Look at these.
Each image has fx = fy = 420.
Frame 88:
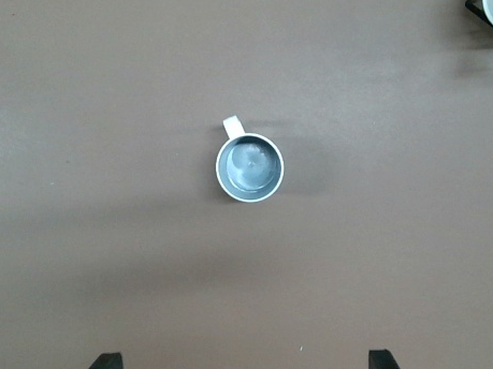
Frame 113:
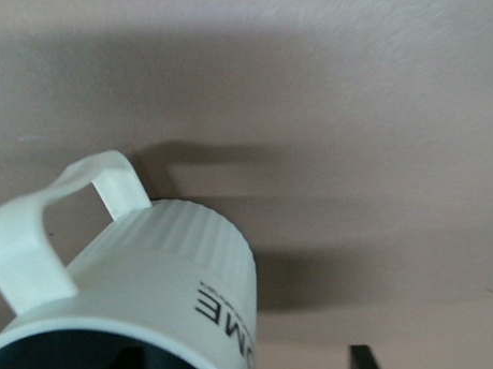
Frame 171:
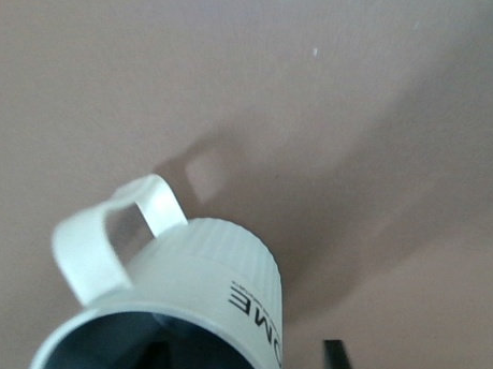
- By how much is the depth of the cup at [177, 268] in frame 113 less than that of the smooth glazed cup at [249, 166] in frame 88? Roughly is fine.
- 18 inches
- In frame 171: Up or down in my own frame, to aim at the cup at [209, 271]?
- up
